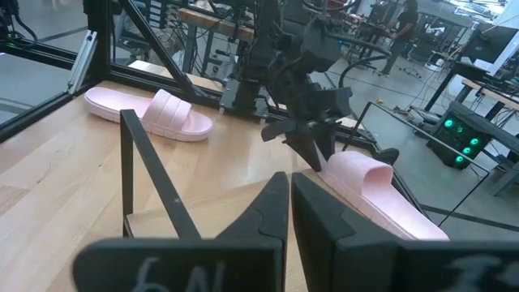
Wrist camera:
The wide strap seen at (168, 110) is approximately 7.1 centimetres in width.
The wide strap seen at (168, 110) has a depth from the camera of 48.4 centimetres.
